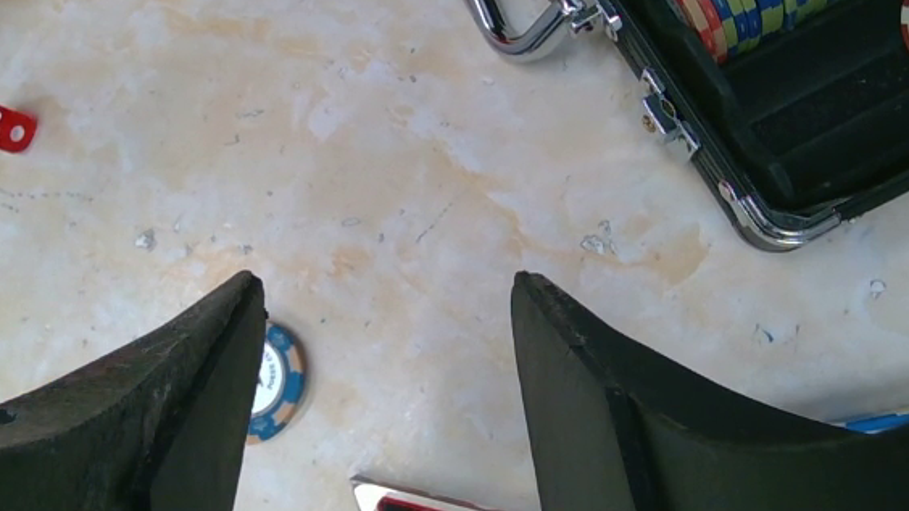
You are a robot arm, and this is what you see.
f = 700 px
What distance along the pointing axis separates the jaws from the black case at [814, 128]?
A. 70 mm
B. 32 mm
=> A
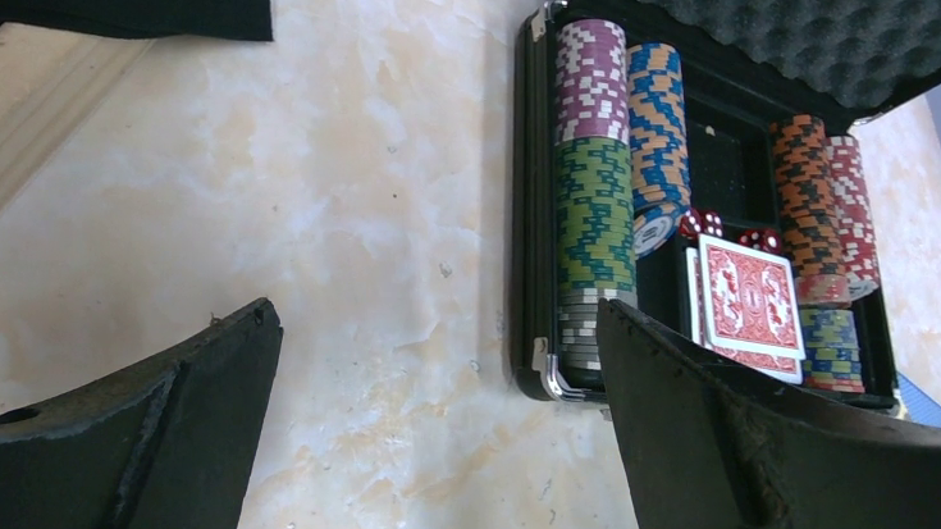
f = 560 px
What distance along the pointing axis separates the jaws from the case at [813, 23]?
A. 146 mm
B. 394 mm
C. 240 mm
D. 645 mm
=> C
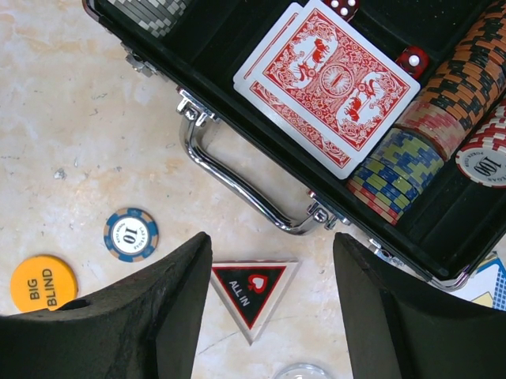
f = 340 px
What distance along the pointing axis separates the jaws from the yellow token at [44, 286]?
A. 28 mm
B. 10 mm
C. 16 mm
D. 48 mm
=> A
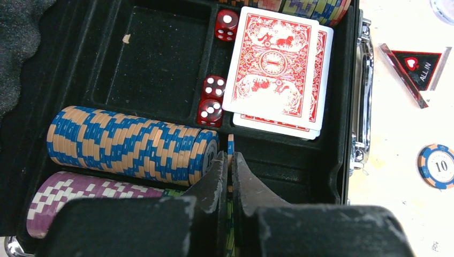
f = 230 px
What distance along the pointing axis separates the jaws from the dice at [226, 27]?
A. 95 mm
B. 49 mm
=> A
